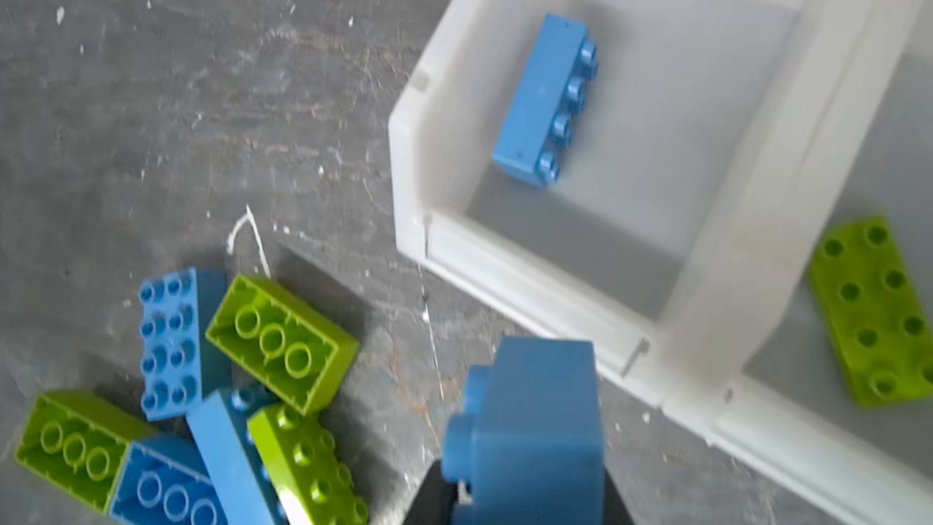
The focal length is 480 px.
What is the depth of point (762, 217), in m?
0.131
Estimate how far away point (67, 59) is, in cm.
30.7
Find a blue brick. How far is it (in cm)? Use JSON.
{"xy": [531, 433], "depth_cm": 7.0}
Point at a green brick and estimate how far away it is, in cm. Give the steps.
Pixel: (876, 311)
Edges: (828, 333), (919, 298)
Size in pixels = sqrt((919 - 828)^2 + (333 - 298)^2) = 97 px
Actual size ≈ 3.3 cm
Distance from the camera = focal length * actual size / size in pixels = 480 * 3.3 / 97 = 16.3 cm
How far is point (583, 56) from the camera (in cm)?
20.2
